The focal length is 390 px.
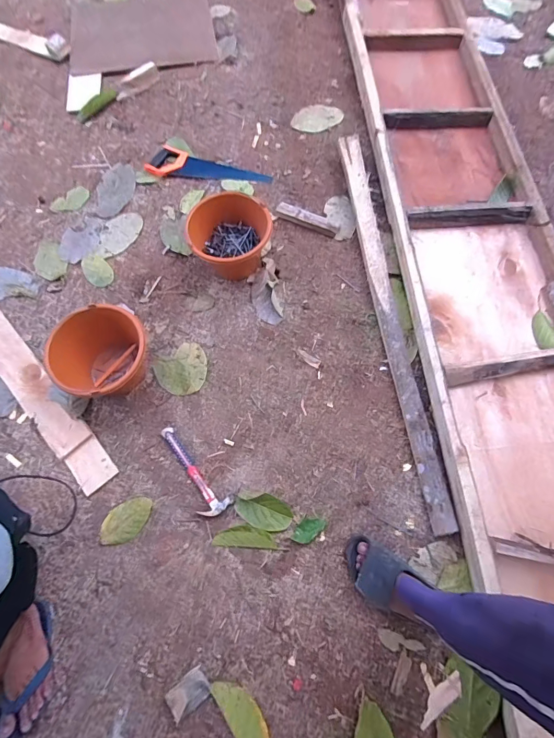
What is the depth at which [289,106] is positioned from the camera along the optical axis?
1.503 meters

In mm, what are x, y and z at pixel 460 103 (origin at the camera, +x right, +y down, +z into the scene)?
(698, -1013, 1471)

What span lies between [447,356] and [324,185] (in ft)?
2.426

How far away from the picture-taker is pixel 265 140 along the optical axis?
56.91 inches

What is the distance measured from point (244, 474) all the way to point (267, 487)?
0.225 feet

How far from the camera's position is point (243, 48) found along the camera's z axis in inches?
64.21

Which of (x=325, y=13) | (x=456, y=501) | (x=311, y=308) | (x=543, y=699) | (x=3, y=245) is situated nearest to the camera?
(x=543, y=699)

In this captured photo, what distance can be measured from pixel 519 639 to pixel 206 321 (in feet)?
3.285

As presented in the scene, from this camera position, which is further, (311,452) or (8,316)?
(8,316)

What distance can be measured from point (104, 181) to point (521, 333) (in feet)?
4.892

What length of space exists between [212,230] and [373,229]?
20.22 inches

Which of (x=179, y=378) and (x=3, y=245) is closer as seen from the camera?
(x=179, y=378)

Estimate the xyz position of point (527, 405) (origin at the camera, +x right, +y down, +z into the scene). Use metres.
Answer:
(0.687, 0.101, 1.061)

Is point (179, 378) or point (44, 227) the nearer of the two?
point (179, 378)

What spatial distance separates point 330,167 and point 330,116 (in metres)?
0.225

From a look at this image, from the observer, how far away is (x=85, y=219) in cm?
134.2

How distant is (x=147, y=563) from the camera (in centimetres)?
95.2

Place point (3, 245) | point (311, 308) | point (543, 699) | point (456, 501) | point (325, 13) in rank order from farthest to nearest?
1. point (325, 13)
2. point (3, 245)
3. point (311, 308)
4. point (456, 501)
5. point (543, 699)

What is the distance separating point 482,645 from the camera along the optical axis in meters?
0.563

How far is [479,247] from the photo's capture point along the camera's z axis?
49.46 inches

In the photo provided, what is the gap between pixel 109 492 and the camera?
3.322ft

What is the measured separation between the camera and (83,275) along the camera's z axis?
1.251 metres

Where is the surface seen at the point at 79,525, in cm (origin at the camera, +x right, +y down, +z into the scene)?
(-50.2, 39.7, 98.0)
